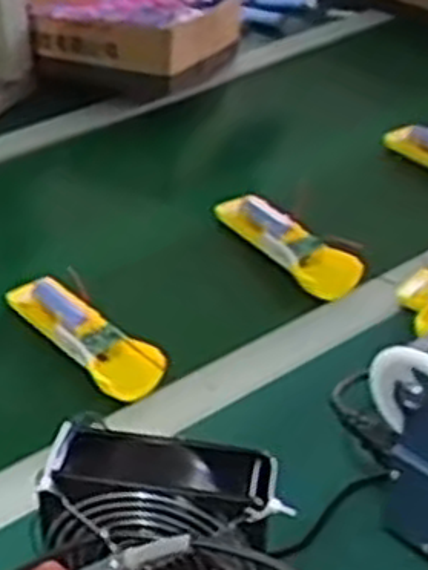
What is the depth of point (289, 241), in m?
0.880
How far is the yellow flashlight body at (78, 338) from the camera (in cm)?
80.7
